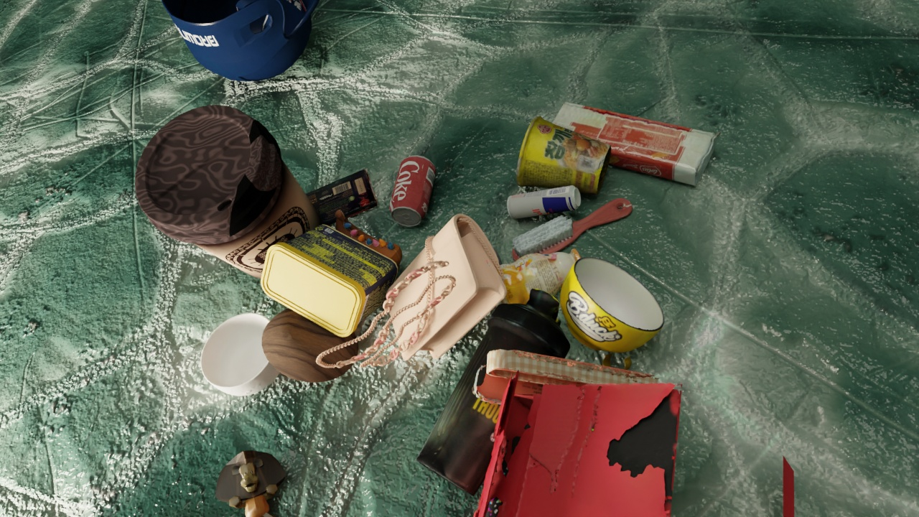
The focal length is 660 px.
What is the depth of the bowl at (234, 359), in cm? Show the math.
Endpoints: (240, 314), (240, 396)
Physical span ≈ 10.4 cm
Apparent span = 396 - 314 = 82 px
Distance from the camera = focal length * physical span / apparent span = 660 * 10.4 / 82 = 83.7 cm
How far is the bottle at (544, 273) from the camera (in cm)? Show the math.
Endpoints: (499, 271), (580, 256)
Physical span ≈ 10.0 cm
Apparent span = sqrt((580 - 499)^2 + (271 - 256)^2) = 82 px
Distance from the camera = focal length * physical span / apparent span = 660 * 10.0 / 82 = 80.5 cm
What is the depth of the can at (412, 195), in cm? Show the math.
Endpoints: (421, 155), (403, 226)
Physical span ≈ 10.4 cm
Apparent span = sqrt((421 - 403)^2 + (226 - 155)^2) = 73 px
Distance from the camera = focal length * physical span / apparent span = 660 * 10.4 / 73 = 94.0 cm
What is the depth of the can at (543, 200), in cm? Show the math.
Endpoints: (506, 208), (580, 196)
Physical span ≈ 9.9 cm
Apparent span = sqrt((580 - 506)^2 + (208 - 196)^2) = 75 px
Distance from the camera = focal length * physical span / apparent span = 660 * 9.9 / 75 = 87.1 cm
